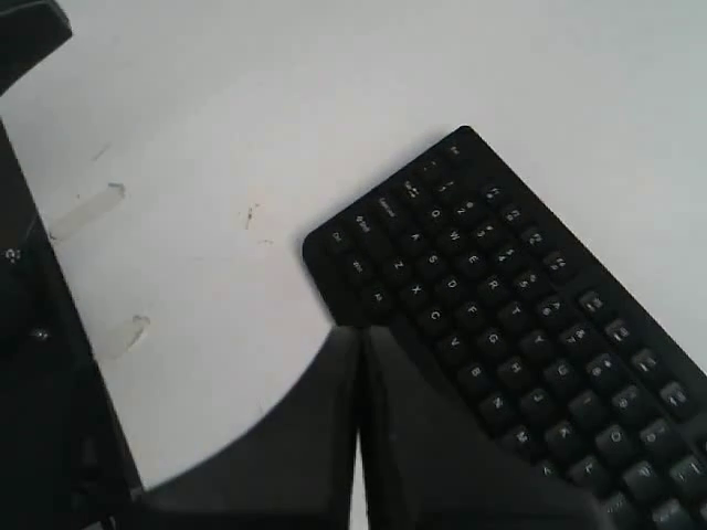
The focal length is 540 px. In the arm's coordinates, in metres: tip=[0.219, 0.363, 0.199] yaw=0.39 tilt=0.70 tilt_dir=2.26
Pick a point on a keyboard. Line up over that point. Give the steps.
Keyboard: at (519, 308)
Going straight down, the gripper lands at: (433, 411)
Error right in the image ~ 0.050 m
Error up in the image ~ 0.054 m
Image right, in the arm's axes = (cos(yaw), sin(yaw)) = (cos(0.39), sin(0.39)) = (0.925, 0.380)
Image up, in the arm's axes = (-sin(yaw), cos(yaw)) = (-0.380, 0.925)
Move = error right * image right + error up * image up = 0.050 * (0.925, 0.380) + 0.054 * (-0.380, 0.925) = (0.026, 0.069) m
New position = tip + move = (0.219, 0.363) + (0.026, 0.069) = (0.245, 0.432) m
Distance to move = sqrt(0.026**2 + 0.069**2) = 0.074 m
Lined up already (within 0.02 m)? 0.074 >= 0.02, so no
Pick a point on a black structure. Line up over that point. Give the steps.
Black structure: at (44, 366)
Going straight down, the gripper lands at: (433, 411)
Error right in the image ~ -0.260 m
Error up in the image ~ 0.027 m
Image right, in the arm's axes = (cos(yaw), sin(yaw)) = (cos(0.39), sin(0.39)) = (0.925, 0.380)
Image up, in the arm's axes = (-sin(yaw), cos(yaw)) = (-0.380, 0.925)
Move = error right * image right + error up * image up = -0.260 * (0.925, 0.380) + 0.027 * (-0.380, 0.925) = (-0.251, -0.074) m
New position = tip + move = (0.219, 0.363) + (-0.251, -0.074) = (-0.032, 0.289) m
Distance to move = sqrt((-0.251)**2 + (-0.074)**2) = 0.262 m
Lined up already (within 0.02 m)? 0.262 >= 0.02, so no
